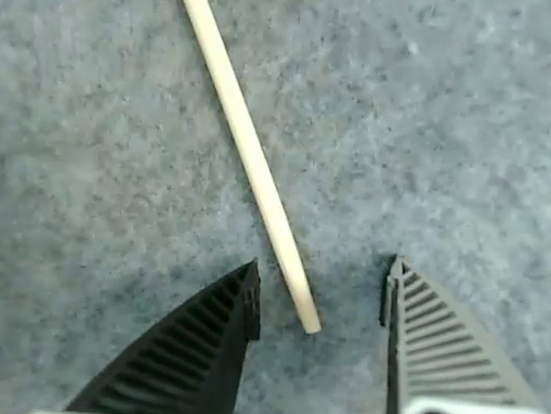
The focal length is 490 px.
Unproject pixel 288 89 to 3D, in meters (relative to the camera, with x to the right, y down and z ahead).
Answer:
(0.003, -0.028, 0.117)

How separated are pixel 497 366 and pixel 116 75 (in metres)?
0.11

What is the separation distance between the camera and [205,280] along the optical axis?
12.5cm

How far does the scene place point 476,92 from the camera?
111mm

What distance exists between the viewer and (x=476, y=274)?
11.4 centimetres

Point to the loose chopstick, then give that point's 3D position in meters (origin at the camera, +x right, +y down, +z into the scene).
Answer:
[239, 126], at (-0.009, -0.020, 0.120)

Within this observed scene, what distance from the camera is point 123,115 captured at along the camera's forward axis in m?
0.12

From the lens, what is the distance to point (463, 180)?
11.3 cm

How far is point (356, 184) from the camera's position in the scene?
0.12 metres

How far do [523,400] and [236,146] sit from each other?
0.261ft

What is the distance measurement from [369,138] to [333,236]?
25 millimetres

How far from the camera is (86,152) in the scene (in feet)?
0.41

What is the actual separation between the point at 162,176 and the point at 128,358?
1.86 inches

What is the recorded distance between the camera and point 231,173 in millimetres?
121

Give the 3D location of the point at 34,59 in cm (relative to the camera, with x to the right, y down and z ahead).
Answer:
(-6.2, -3.8, 12.6)
